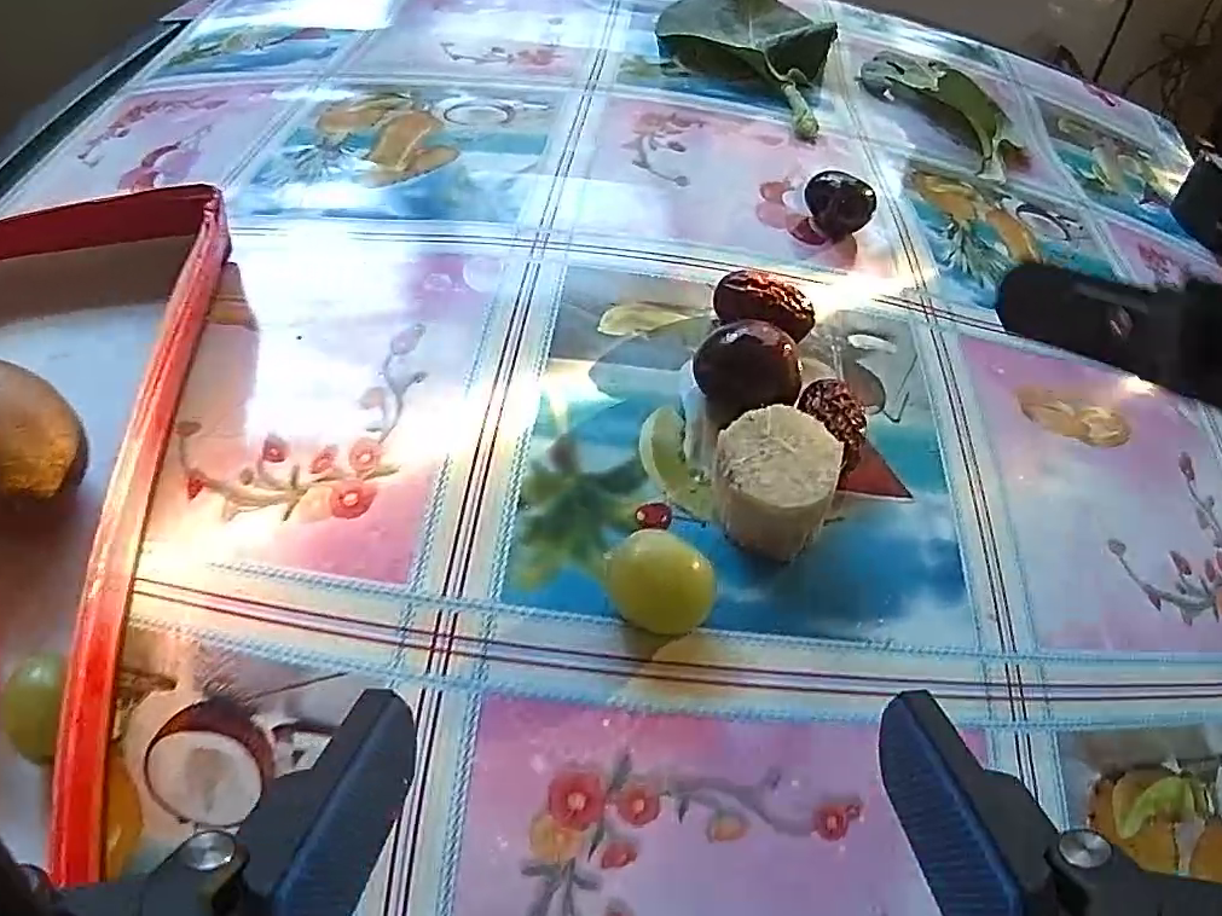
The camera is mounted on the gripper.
width of the green grape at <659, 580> less than 4 cm? Reply YES or NO. YES
To bring the green grape to the red-rimmed white tray at <96, 296>, is the motion to the right or to the left in the image? left
Tell me whether the green grape needs to go down or up in the image to reach the red-rimmed white tray at <96, 296>. up
